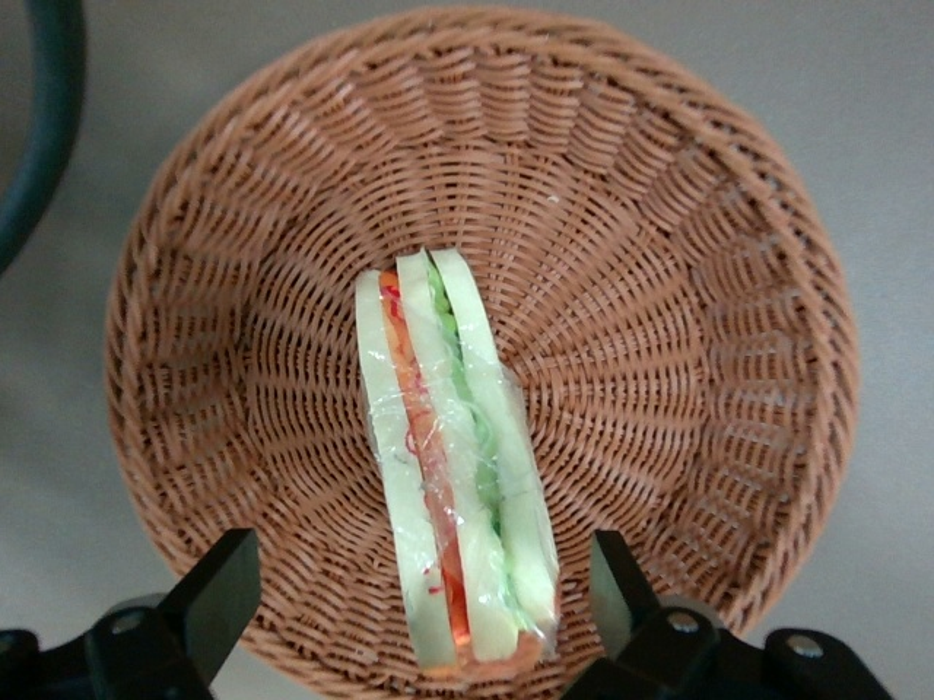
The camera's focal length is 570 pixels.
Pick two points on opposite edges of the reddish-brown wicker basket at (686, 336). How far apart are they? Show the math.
Physical size: about 28.7 cm
Opposite edges: (105, 353), (857, 353)
Size in the image = 857 - 105 = 752 px
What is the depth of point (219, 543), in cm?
13.6
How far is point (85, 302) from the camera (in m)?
0.279
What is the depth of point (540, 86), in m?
0.206
